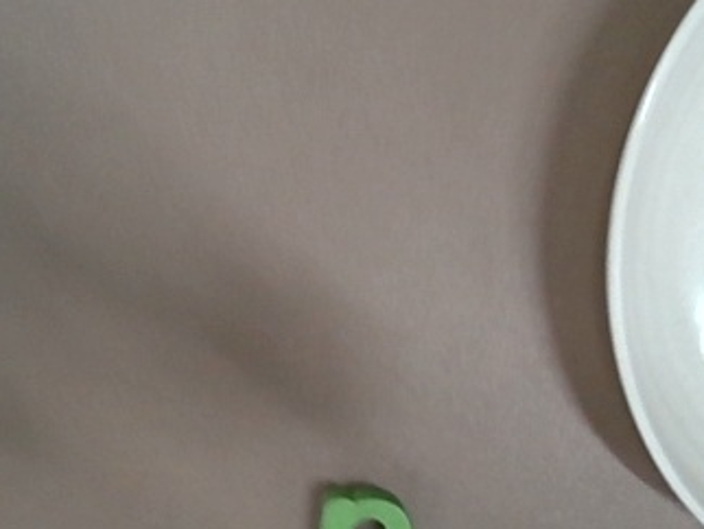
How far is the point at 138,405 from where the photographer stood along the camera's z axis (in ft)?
0.70

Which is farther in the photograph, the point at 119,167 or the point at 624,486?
the point at 624,486

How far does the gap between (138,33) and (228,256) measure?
0.06 m

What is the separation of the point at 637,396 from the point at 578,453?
37 mm

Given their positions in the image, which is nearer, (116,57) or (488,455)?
(116,57)

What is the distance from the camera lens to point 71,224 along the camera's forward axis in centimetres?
20.6

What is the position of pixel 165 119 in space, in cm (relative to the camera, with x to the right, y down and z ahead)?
(-4.4, -3.4, 20.5)

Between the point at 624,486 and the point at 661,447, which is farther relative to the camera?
the point at 624,486

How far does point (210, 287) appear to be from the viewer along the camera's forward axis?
0.21 metres

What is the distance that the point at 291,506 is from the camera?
0.730 feet

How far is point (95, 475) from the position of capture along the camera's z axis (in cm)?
21.5

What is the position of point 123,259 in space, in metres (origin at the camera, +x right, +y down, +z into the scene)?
(-0.055, -0.001, 0.208)

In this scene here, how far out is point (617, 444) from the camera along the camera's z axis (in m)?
0.23

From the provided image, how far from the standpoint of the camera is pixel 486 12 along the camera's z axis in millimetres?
210

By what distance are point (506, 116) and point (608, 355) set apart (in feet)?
0.23

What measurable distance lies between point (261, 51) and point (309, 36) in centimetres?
1.2

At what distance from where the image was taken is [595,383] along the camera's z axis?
22.7 centimetres

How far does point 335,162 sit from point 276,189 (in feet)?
0.05

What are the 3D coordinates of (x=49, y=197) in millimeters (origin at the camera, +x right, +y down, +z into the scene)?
(-71, -16, 204)

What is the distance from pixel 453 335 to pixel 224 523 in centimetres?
7.8

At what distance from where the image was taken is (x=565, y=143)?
217 millimetres
